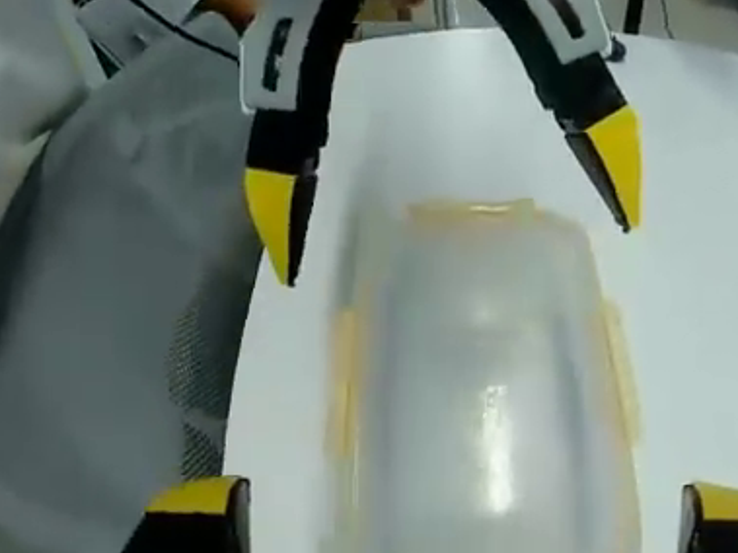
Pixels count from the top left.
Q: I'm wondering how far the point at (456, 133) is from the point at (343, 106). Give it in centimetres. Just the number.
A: 14.0
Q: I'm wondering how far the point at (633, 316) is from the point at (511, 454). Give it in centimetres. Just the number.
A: 11.8
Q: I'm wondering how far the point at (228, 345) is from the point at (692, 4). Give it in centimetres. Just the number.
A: 433.1
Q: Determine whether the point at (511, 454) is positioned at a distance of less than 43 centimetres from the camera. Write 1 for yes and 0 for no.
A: 1
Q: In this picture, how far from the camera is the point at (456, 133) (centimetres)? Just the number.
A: 35.2
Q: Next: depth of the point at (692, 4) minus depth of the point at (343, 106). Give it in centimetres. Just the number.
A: 180.6
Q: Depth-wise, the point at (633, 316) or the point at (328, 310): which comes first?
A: point at (633, 316)
